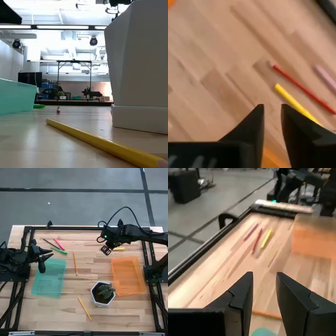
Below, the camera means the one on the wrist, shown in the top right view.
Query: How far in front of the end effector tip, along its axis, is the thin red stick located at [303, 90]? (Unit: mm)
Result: About 181 millimeters.
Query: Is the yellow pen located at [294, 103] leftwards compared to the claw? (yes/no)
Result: No.
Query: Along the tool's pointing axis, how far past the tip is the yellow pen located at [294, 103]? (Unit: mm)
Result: About 166 millimeters.
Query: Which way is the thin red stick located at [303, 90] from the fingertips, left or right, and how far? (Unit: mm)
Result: Right 77 millimeters.
